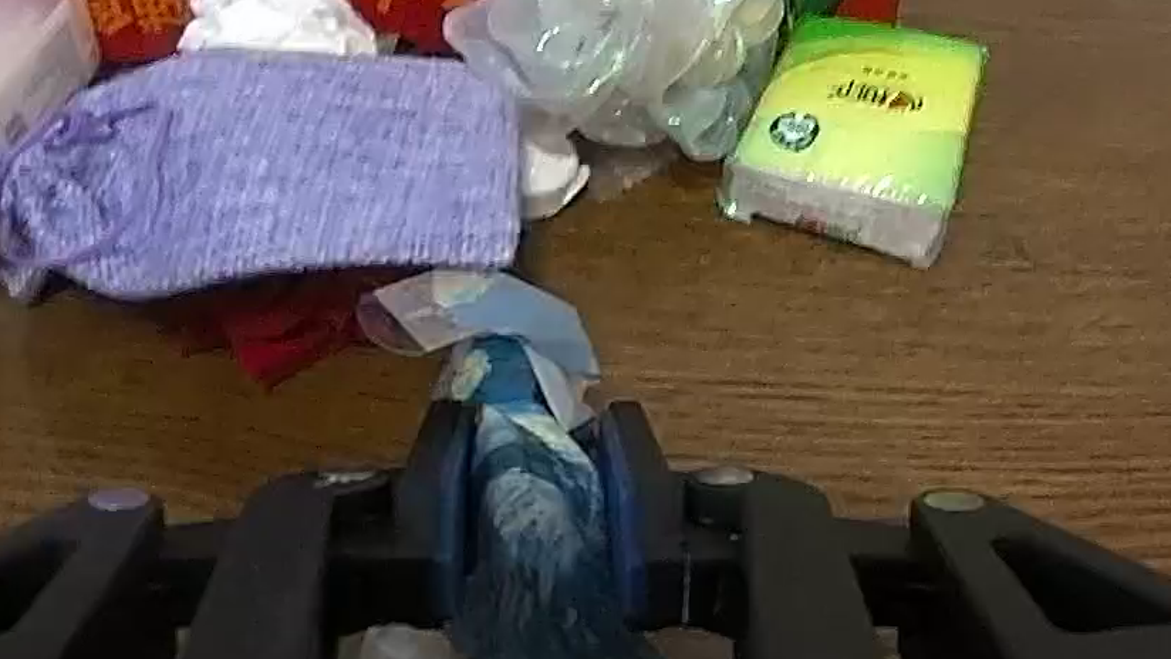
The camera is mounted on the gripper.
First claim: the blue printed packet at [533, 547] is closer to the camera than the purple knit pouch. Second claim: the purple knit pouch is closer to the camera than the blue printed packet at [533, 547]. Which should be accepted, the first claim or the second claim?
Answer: The first claim
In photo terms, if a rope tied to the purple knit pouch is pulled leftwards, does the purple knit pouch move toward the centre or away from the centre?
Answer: Away from the centre
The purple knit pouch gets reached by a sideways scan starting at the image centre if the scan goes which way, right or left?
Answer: Left
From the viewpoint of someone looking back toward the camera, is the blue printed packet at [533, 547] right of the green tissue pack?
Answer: Yes
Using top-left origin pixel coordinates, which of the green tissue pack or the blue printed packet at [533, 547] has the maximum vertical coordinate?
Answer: The blue printed packet
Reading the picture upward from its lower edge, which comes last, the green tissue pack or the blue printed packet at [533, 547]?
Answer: The green tissue pack
